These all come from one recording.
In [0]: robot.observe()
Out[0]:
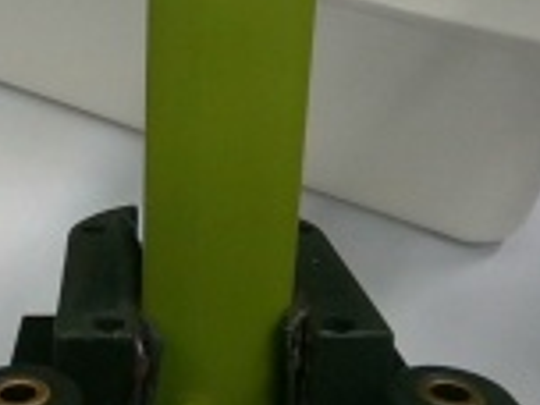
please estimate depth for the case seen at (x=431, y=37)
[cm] 26.0 cm or so.
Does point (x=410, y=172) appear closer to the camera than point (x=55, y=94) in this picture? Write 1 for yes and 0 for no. 1
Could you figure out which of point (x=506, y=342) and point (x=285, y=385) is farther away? Looks like point (x=506, y=342).
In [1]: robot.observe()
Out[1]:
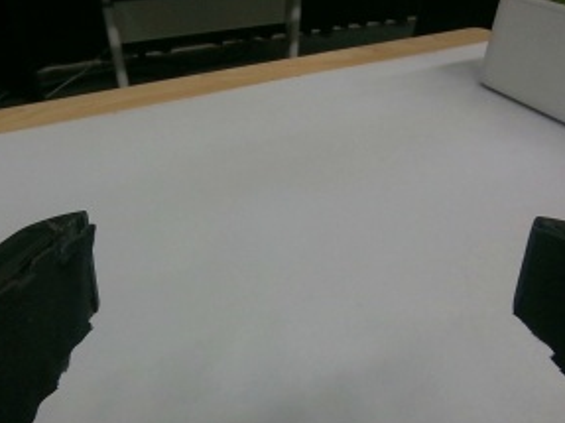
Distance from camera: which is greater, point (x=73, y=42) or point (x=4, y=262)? Point (x=73, y=42), by depth.
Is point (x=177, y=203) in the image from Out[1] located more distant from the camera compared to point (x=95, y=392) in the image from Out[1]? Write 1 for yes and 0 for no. 1
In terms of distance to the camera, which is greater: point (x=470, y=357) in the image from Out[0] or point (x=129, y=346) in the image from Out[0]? Point (x=470, y=357) in the image from Out[0] is more distant.
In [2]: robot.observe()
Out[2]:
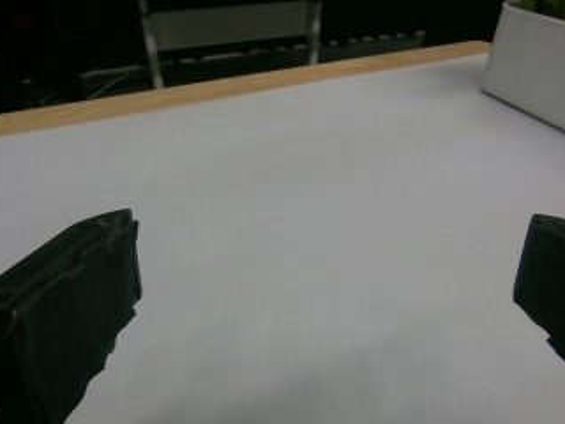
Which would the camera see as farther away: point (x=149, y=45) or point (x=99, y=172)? That's point (x=149, y=45).
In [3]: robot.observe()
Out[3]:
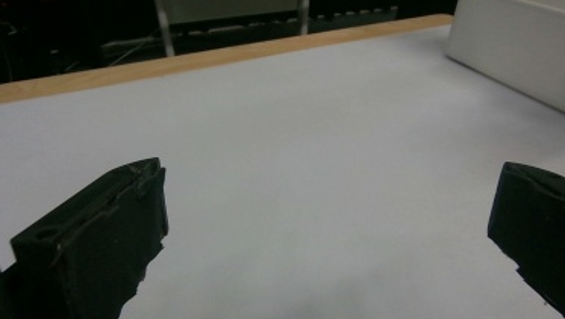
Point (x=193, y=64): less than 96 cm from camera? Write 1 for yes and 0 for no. 1
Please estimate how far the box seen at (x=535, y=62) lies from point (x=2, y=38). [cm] My estimate is 151.9 cm.
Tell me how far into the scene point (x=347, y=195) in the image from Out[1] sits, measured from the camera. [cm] I'd estimate 31.3 cm.
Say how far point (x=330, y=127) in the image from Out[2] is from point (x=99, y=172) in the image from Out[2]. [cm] Best guess: 21.5 cm.
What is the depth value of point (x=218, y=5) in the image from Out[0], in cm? Point (x=218, y=5) in the image from Out[0] sits about 7.5 cm away.
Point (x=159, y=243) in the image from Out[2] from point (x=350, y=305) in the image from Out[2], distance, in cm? About 13.1 cm.
